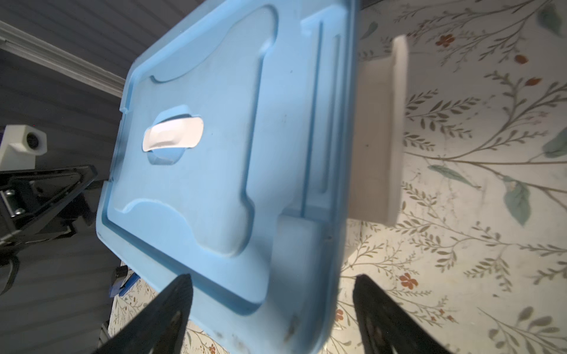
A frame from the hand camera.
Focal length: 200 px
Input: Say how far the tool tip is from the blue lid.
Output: 0.047 m
